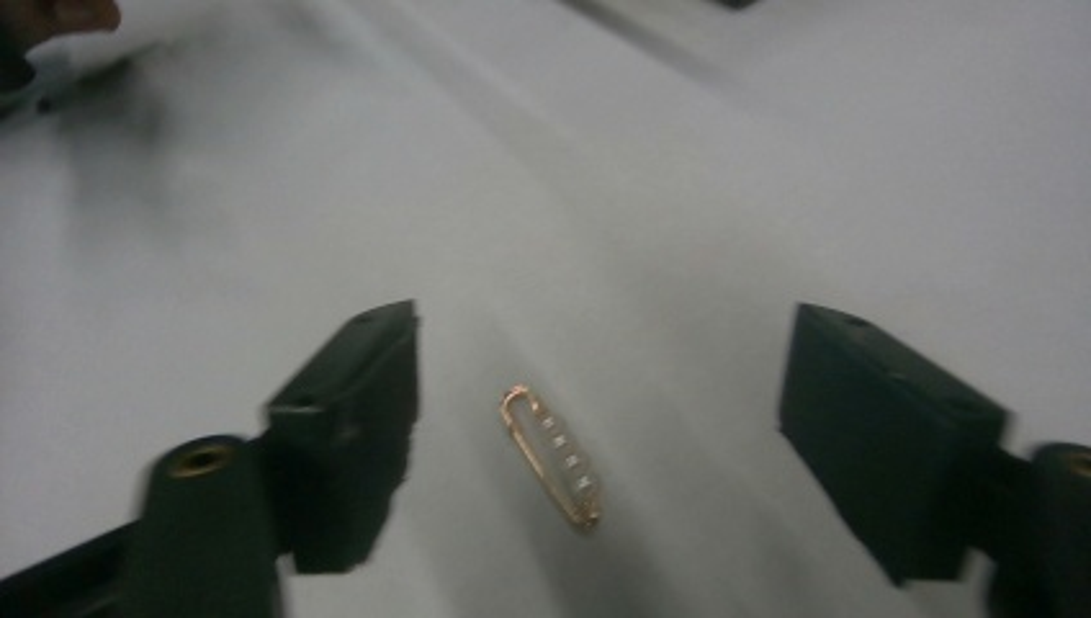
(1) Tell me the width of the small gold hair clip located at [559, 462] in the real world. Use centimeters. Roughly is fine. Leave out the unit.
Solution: 1
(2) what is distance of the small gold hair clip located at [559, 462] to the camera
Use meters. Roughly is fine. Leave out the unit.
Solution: 0.13
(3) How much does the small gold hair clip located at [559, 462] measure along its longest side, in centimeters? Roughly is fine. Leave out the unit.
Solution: 4
